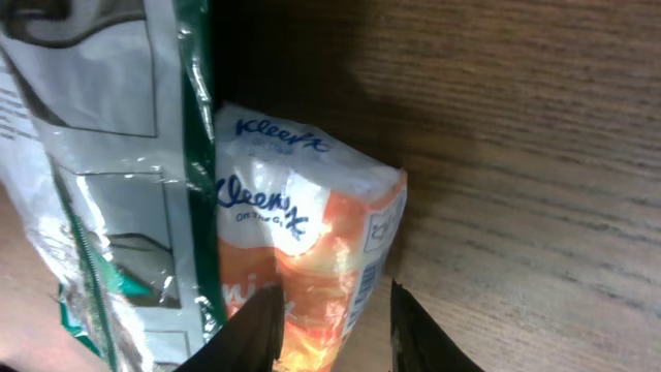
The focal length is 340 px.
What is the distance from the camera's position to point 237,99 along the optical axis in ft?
0.30

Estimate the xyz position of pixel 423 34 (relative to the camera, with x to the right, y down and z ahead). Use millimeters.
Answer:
(20, -31, 69)

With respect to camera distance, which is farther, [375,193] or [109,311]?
[109,311]

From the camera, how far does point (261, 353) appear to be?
0.243 feet

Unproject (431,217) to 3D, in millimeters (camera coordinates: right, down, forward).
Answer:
(28, 9, 89)

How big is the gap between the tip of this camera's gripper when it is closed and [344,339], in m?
0.01

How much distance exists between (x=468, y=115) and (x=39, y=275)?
0.816 feet

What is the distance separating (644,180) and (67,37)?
4.60 inches

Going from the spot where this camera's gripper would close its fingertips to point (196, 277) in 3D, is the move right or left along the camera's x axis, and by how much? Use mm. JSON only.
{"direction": "left", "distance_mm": 33}

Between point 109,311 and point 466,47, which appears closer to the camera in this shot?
point 466,47

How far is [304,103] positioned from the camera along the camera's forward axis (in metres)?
0.09

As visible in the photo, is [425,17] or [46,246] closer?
[425,17]

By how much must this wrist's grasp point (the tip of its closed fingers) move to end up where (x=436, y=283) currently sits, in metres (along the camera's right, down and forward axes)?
(0.032, -0.006, 0.004)

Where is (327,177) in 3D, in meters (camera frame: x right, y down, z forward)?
(0.000, -0.002, 0.069)

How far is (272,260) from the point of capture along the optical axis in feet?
0.27

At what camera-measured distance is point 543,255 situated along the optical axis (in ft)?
0.27

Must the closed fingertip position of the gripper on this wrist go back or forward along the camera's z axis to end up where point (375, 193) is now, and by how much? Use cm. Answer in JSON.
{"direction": "back", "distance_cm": 2.6}

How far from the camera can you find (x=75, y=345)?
0.24m

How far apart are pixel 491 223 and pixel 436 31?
0.05m

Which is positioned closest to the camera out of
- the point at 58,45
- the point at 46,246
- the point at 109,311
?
the point at 58,45

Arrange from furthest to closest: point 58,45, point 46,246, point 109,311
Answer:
point 46,246, point 109,311, point 58,45

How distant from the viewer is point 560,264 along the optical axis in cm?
8.3

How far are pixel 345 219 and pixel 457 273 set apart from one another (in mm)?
46

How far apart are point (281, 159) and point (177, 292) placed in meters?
0.05

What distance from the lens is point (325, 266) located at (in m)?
0.07

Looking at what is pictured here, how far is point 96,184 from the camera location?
7.3 cm

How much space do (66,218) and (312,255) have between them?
95mm
